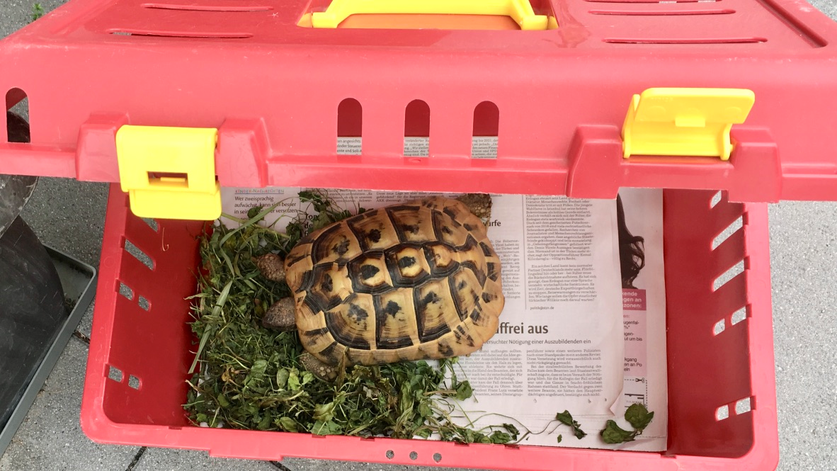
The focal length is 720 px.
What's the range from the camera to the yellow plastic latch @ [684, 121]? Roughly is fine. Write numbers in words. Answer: Thirty-eight centimetres.
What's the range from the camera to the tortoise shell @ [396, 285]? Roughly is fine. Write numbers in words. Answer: Fifty-seven centimetres.
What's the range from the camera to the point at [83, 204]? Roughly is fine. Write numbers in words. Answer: Sixty-six centimetres.
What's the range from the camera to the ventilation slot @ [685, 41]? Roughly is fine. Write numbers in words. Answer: Forty-two centimetres.
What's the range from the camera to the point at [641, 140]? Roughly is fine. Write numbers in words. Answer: Forty centimetres.
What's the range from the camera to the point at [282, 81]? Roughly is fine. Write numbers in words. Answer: Forty-one centimetres.
